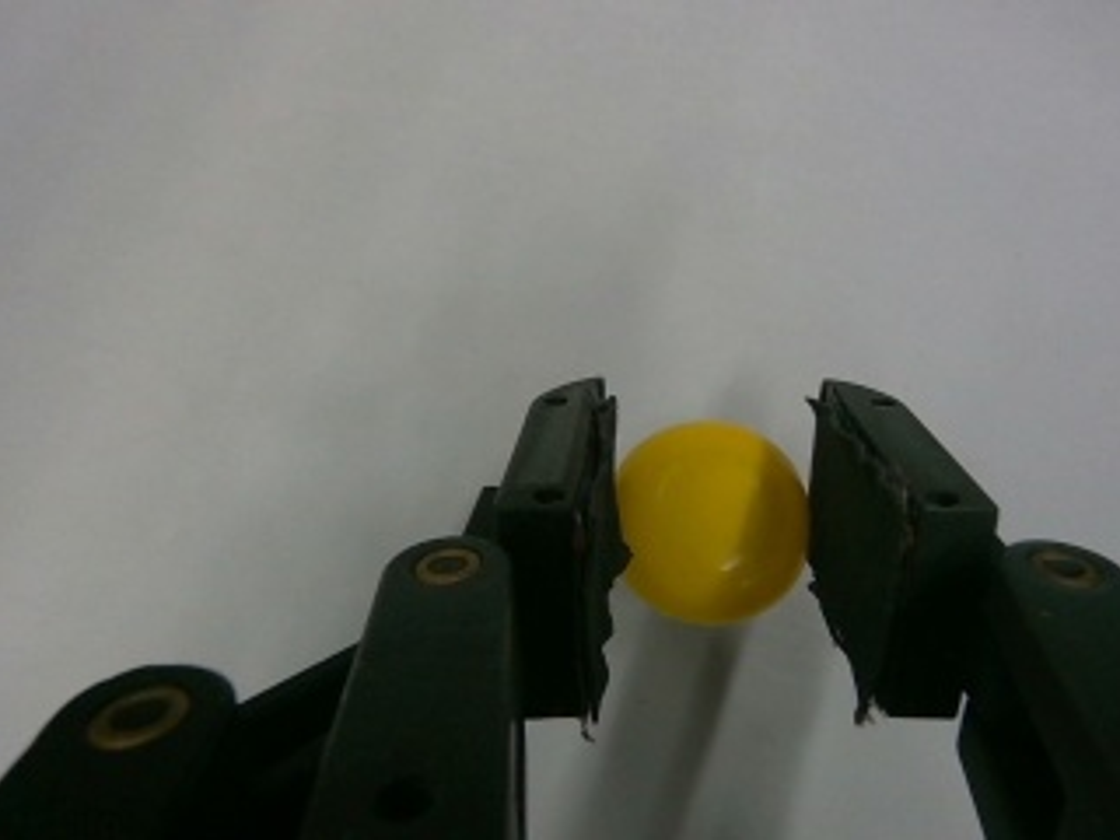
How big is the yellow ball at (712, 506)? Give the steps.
True size ≈ 2.4 cm
Edges: (703, 421), (726, 620)
Size in the image = sqrt((726 - 703)^2 + (620 - 421)^2) = 200 px
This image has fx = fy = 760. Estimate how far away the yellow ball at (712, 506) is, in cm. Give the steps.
Distance = focal length * true size / size in the image = 760 * 2.4 / 200 = 9.1 cm
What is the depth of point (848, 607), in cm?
8.5
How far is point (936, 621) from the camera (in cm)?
7.4
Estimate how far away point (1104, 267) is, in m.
0.15
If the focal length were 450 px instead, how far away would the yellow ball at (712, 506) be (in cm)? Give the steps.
Distance = focal length * true size / size in the image = 450 * 2.4 / 200 = 5.4 cm
